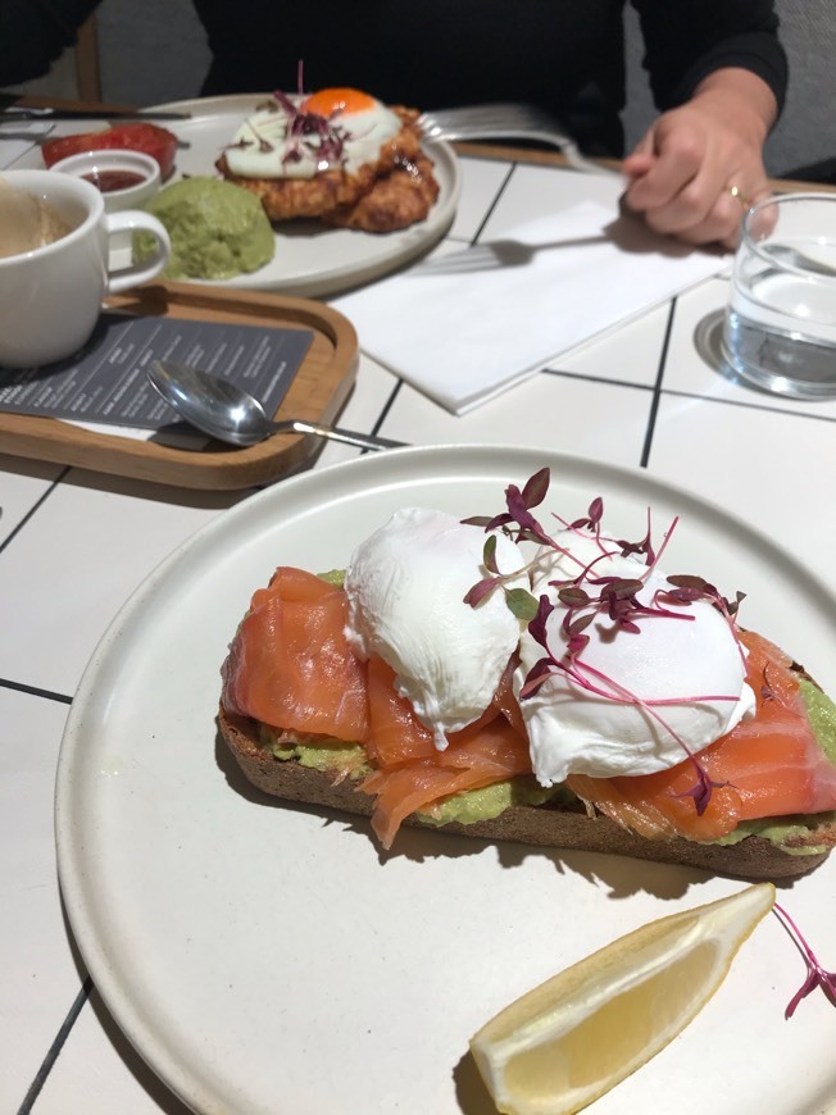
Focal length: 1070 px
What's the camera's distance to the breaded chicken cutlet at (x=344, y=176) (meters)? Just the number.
0.623
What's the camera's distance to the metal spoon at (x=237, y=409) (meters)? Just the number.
0.497
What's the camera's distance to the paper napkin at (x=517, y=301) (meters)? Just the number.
0.598
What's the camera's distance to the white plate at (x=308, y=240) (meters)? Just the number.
0.637
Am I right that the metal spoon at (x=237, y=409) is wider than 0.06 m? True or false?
false
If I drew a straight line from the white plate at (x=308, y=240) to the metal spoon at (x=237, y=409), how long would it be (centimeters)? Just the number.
18.5
